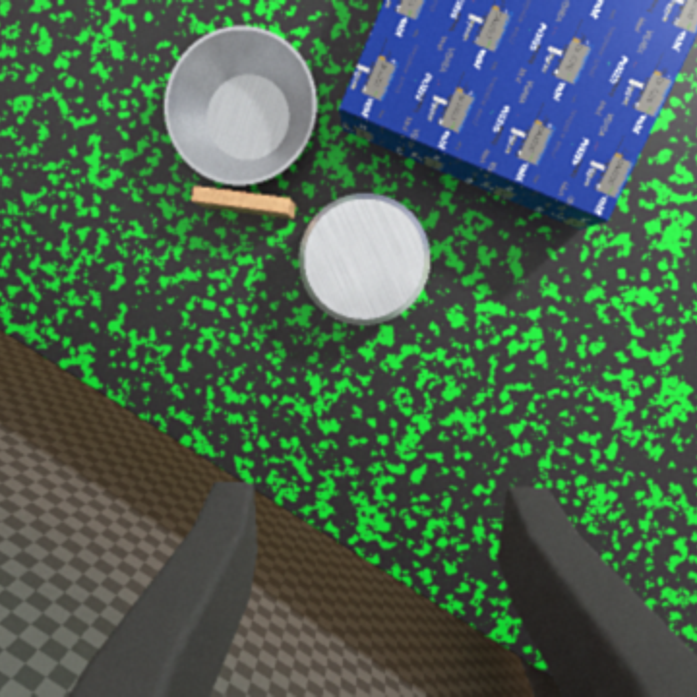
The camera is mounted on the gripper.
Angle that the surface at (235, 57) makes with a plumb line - 36 degrees
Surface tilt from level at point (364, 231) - 0 degrees
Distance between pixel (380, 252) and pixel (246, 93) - 0.148 metres
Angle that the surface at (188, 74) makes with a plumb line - 34 degrees
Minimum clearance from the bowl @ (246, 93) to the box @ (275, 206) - 0.005 metres
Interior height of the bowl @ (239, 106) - 0.027 metres
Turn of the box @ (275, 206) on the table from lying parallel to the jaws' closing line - 7 degrees
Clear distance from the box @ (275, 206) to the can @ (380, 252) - 0.016 metres
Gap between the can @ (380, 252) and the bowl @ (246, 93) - 0.036 metres
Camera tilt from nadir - 6 degrees
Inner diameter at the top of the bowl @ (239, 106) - 0.096 metres
